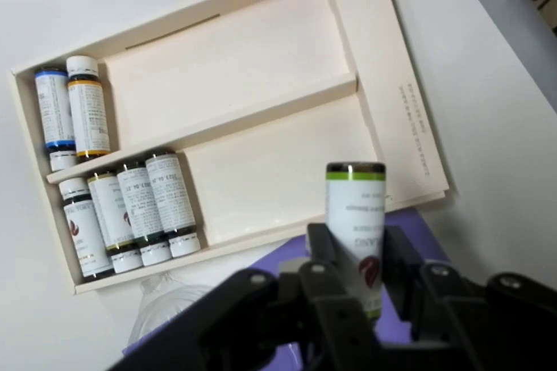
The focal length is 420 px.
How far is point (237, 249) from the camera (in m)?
0.307
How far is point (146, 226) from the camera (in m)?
0.309
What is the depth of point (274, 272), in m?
0.321
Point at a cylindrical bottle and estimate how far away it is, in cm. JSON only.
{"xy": [83, 223], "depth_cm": 31.5}
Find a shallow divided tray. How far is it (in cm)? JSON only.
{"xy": [267, 86], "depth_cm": 31.7}
